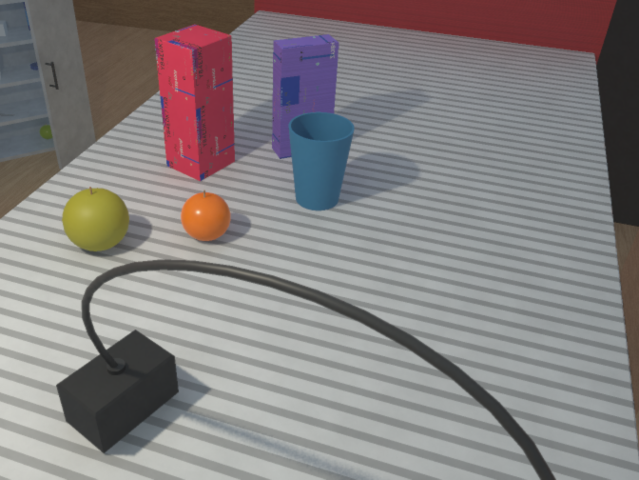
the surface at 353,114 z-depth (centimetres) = 117.5
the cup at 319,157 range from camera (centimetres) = 85.8
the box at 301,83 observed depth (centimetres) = 97.1
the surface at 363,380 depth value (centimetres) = 67.2
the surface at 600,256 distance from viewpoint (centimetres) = 86.7
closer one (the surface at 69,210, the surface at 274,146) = surface at 69,210
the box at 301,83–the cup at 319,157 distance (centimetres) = 17.1
